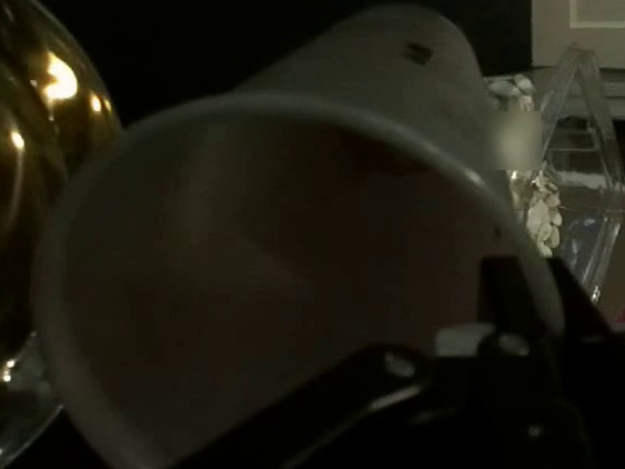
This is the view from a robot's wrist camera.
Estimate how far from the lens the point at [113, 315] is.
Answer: roughly 19.0 centimeters
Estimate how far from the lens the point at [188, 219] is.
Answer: roughly 21.1 centimeters
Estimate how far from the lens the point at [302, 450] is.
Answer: roughly 10.1 centimeters
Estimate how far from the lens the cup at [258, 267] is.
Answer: roughly 23.0 centimeters
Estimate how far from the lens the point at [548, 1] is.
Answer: roughly 195.6 centimeters
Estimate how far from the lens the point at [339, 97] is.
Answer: roughly 13.9 centimeters
